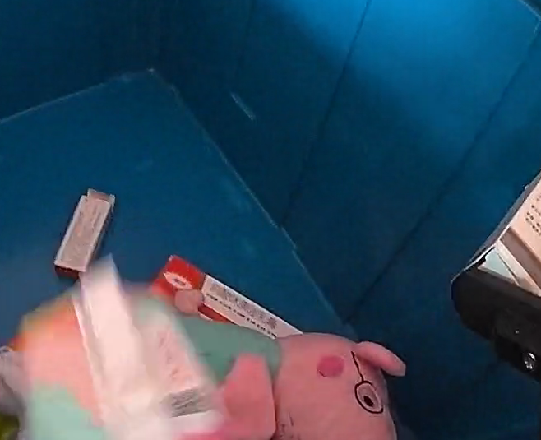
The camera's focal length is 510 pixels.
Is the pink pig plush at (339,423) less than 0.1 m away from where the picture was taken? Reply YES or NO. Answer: NO
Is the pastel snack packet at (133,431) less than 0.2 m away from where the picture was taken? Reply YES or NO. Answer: YES
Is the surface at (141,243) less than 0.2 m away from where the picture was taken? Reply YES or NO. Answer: NO
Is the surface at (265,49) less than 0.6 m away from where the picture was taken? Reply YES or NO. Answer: YES
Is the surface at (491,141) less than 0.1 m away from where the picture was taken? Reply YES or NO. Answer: NO
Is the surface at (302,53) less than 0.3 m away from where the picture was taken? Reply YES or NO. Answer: NO
